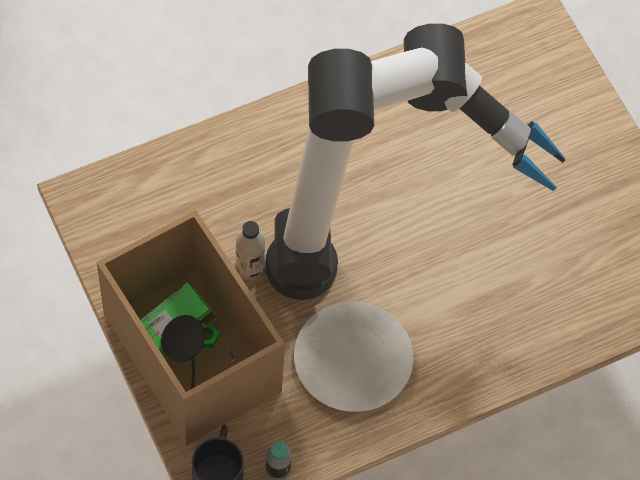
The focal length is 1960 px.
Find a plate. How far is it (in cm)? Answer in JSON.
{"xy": [353, 356], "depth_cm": 357.9}
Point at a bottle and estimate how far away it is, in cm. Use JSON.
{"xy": [278, 461], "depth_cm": 340.0}
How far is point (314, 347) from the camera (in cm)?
358.0
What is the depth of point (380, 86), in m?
3.108
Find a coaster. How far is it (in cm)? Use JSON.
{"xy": [183, 338], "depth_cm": 347.9}
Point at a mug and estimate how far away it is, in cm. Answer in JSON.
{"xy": [218, 459], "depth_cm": 348.0}
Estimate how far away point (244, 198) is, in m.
3.719
